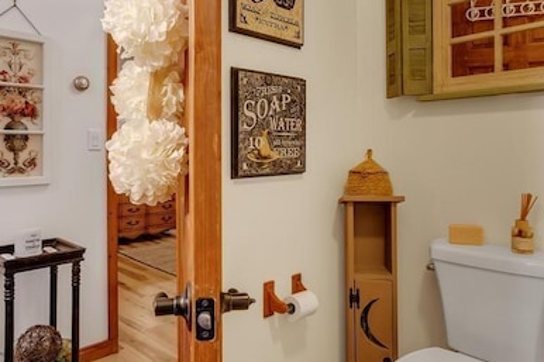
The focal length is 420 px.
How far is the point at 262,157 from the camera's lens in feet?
5.12

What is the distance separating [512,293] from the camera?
150 centimetres

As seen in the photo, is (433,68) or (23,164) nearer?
(433,68)

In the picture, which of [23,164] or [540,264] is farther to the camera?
[23,164]

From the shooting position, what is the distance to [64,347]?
214 centimetres

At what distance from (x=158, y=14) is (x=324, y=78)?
1184 mm

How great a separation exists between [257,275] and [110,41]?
1.63m

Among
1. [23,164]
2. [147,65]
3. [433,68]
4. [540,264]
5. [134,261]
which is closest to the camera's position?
[147,65]

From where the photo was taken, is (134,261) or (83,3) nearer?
(83,3)

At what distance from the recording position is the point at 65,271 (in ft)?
7.49

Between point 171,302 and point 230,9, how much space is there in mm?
1084

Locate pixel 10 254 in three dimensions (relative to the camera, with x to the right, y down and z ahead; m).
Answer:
(-1.31, 0.36, 2.05)

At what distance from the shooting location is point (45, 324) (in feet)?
7.26

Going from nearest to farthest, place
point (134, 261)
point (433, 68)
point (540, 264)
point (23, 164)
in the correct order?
1. point (540, 264)
2. point (433, 68)
3. point (23, 164)
4. point (134, 261)

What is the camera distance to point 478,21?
1.66 m

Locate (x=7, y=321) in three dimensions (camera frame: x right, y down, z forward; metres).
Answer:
(-1.17, 0.62, 1.84)

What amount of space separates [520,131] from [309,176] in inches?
31.3

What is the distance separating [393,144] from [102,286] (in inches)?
70.8

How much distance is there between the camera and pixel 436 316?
185 cm

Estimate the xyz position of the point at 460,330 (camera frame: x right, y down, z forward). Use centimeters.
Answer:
(68, 54, 163)

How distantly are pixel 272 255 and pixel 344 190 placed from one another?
0.49 m

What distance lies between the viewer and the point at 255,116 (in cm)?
153

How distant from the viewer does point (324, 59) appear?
1.81 m
